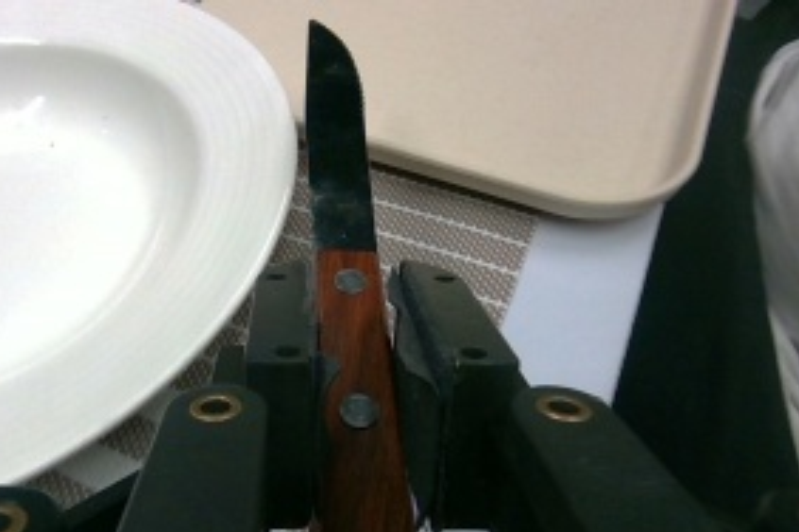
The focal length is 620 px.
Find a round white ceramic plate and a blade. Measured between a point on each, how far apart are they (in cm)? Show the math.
Round white ceramic plate: pixel (4, 165), depth ≈ 21.4 cm
Blade: pixel (341, 193), depth ≈ 12.8 cm
Offset in the image plane ≈ 11.8 cm
Depth offset = 21.4 - 12.8 = 8.6 cm
Total distance = √(offset in the image plane² + depth offset²) = √(11.8² + 8.6²) = 14.6 cm
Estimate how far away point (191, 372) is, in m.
0.17
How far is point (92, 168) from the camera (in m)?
0.21
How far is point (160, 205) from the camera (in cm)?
19.3
